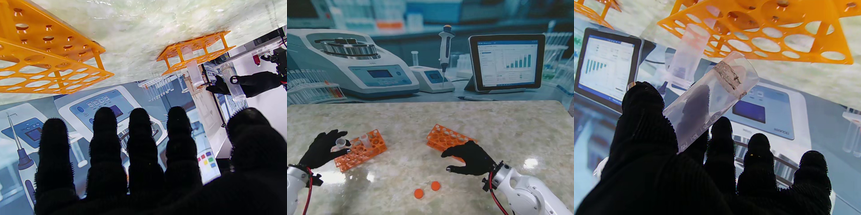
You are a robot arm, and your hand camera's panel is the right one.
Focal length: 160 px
### I'm checking: the spot at column 575, row 149 further than 0.4m from the camera? Write 1 for yes and 0 for no.
1

### please estimate depth for the spot at column 603, row 114
(Unit: m) Tell me briefly.
Close to 0.782m.

### Along the viewing direction, how far away is the spot at column 824, row 119, in m? Tell me briefly.
It's 0.615m away.

### How far is the test tube seen at column 710, row 99 from where the picture was taken, in m? Tell me briefly.
Somewhere near 0.116m.

### I'd like the distance from the camera to the spot at column 771, row 87. (Unit: m) Tell me briefly.
Roughly 0.670m from the viewpoint.

